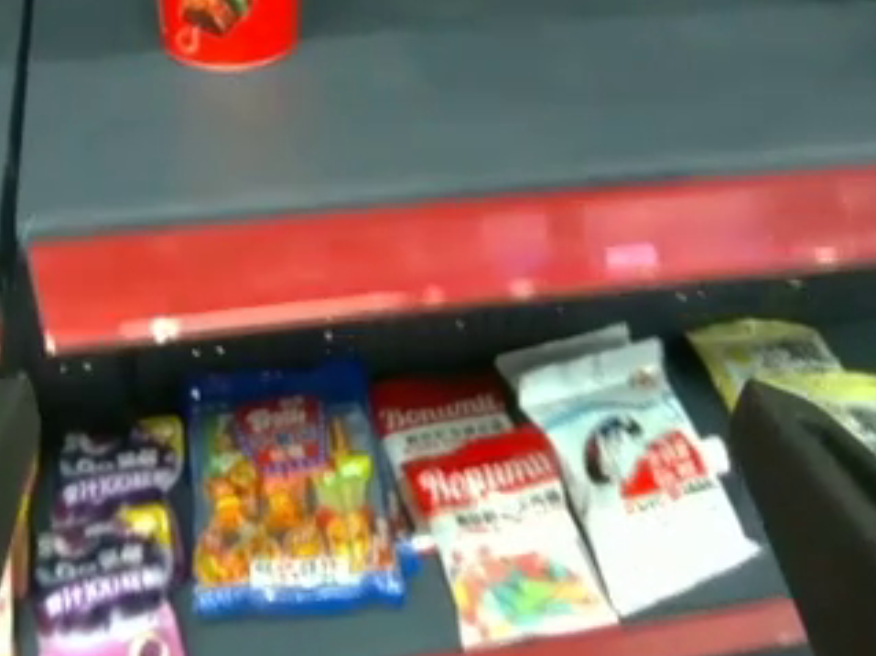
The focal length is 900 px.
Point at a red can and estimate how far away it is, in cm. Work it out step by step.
Pixel: (243, 31)
Edge pixels: (160, 4), (297, 4)
Apparent span = 297 − 160 = 137 px
True span ≈ 6.4 cm
Depth = focal length × true span ÷ apparent span = 900 × 6.4 ÷ 137 = 42.0 cm
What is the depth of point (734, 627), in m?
0.726
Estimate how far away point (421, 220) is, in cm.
35.5
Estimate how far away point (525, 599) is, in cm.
70.3
